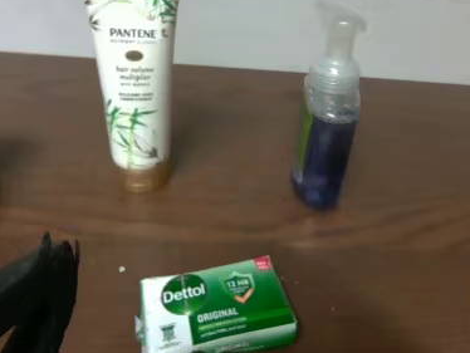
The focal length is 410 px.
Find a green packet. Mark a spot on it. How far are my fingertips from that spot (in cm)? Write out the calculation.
Where the fingertips would meet: at (274, 277), depth ≈ 9.5 cm
Green packet: at (216, 310), depth ≈ 23.3 cm
Ahead = object depth − fingertip depth = 23.3 − 9.5 = 13.8 cm
Right of the fingertips ≈ -3.3 cm
Down from the fingertips ≈ 7.0 cm
Distance = √(ahead² + right² + down²) = √(13.8² + (-3.3)² + 7.0²) = 15.8 cm
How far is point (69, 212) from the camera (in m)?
0.327
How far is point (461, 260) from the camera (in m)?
0.325
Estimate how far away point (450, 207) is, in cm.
38.0
